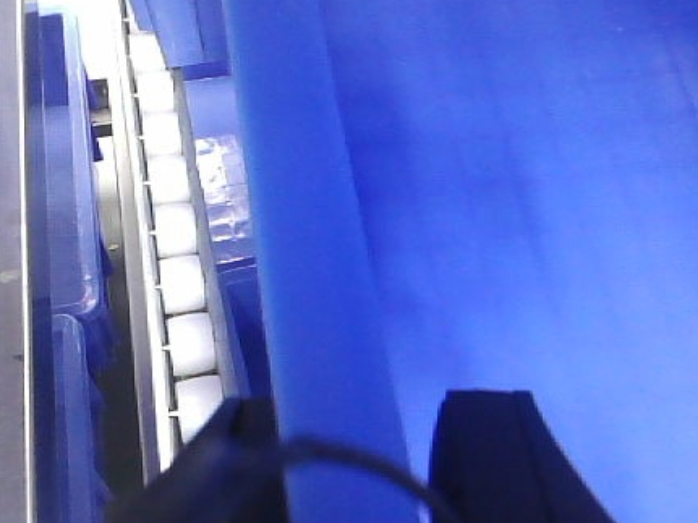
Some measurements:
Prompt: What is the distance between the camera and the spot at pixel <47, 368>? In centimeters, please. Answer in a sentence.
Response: The range from the camera to the spot at pixel <47, 368> is 38.3 centimeters.

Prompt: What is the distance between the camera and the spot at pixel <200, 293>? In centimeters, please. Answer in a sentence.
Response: The range from the camera to the spot at pixel <200, 293> is 45.4 centimeters.

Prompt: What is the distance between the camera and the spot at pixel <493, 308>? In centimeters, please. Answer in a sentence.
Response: The range from the camera to the spot at pixel <493, 308> is 28.5 centimeters.

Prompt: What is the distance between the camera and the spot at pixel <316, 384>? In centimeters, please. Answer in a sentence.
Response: The range from the camera to the spot at pixel <316, 384> is 11.4 centimeters.

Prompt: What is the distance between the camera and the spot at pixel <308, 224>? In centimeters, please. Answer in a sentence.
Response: The range from the camera to the spot at pixel <308, 224> is 13.2 centimeters.

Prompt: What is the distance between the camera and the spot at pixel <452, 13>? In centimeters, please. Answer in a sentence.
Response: The range from the camera to the spot at pixel <452, 13> is 33.4 centimeters.

